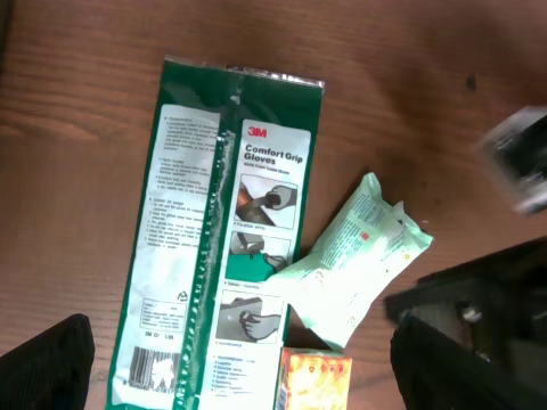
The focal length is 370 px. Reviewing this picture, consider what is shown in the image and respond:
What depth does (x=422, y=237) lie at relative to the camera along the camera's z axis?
31.9 centimetres

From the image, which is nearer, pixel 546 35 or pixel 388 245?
pixel 388 245

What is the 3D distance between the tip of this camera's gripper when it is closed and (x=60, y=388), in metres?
0.043

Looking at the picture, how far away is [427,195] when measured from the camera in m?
0.342

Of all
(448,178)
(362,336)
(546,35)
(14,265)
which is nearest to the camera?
(14,265)

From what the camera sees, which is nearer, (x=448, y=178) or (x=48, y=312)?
(x=48, y=312)

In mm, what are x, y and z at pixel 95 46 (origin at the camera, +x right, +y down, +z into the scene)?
(-150, -134, 297)

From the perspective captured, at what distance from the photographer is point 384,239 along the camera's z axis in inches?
11.77

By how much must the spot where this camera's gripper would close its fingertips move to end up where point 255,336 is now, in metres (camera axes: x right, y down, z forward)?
(-0.005, 0.069, 0.195)

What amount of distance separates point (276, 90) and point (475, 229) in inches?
8.57

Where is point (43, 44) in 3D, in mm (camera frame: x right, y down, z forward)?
(-190, -133, 289)

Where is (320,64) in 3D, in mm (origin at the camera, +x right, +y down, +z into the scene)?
(41, -125, 333)

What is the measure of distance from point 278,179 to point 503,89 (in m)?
0.235

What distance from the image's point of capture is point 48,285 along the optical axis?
275 millimetres

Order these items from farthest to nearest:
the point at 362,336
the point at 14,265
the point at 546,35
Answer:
the point at 546,35
the point at 362,336
the point at 14,265

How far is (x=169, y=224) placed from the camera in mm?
284

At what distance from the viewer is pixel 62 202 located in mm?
282

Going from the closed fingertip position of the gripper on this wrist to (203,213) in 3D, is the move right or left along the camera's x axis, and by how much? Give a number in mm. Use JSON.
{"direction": "left", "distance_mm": 46}

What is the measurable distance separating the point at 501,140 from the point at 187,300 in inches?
8.82

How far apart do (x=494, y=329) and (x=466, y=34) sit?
31.2cm

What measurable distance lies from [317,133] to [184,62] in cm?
12.9

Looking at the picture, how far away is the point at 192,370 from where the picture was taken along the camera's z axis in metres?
0.277

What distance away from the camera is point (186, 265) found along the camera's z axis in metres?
0.283

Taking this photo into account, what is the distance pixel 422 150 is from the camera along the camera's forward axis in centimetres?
34.4

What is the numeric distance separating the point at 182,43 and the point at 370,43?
0.169 meters

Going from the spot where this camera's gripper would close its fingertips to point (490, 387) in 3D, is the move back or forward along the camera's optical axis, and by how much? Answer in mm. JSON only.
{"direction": "back", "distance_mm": 33}

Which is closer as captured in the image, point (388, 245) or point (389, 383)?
point (388, 245)
